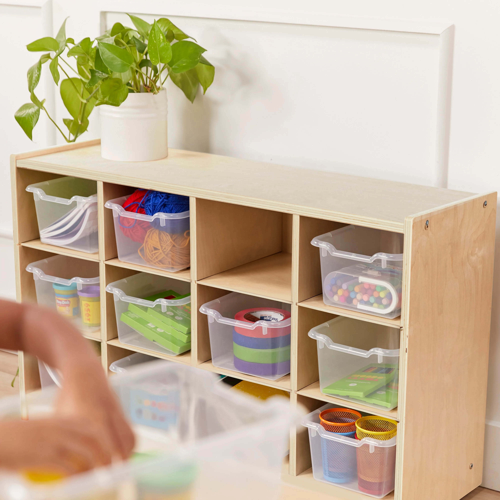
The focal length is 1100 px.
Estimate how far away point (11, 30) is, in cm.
332.6
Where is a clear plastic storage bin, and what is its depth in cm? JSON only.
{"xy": [362, 269], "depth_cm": 239.1}
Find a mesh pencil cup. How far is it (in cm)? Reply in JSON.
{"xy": [376, 456], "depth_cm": 242.9}
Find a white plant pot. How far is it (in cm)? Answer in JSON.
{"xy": [135, 128], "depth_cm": 278.7}
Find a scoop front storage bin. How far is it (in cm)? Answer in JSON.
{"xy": [358, 361], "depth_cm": 249.7}
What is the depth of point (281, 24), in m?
2.795
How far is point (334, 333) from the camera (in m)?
2.489
